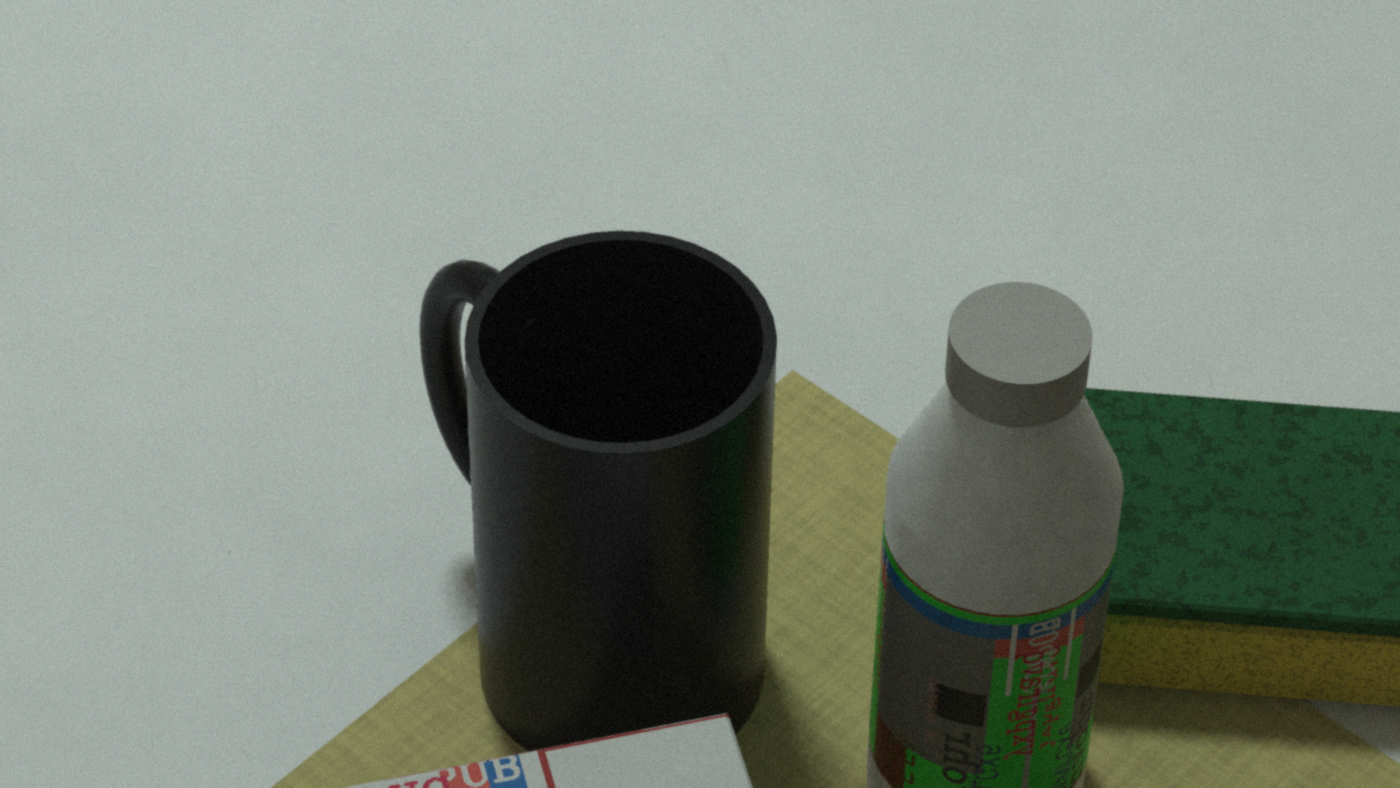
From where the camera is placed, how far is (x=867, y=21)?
1.092 m

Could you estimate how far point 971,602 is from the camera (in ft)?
2.688

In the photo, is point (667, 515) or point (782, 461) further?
point (782, 461)

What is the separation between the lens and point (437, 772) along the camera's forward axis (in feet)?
2.693

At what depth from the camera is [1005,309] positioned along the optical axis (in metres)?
0.799

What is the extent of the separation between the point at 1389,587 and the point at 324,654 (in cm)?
25.6

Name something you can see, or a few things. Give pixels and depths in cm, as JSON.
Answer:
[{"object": "bottle", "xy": [996, 558], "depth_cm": 80.9}]

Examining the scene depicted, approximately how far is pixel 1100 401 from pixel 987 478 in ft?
0.483

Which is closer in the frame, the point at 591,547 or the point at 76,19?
the point at 591,547

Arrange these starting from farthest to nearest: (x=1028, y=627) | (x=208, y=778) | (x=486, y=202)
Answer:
(x=486, y=202) > (x=208, y=778) > (x=1028, y=627)

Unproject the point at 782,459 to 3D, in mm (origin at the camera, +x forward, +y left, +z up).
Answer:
(973, -21, -17)

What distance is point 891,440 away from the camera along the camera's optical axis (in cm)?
97.8

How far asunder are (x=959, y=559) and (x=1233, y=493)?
0.440ft

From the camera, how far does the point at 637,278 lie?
874 millimetres

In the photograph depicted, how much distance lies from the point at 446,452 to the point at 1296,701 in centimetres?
22.3

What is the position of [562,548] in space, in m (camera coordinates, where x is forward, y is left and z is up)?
(0.845, 0.030, -0.034)

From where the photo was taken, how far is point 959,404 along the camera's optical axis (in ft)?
2.632

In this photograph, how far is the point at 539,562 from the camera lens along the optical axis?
85.3 centimetres
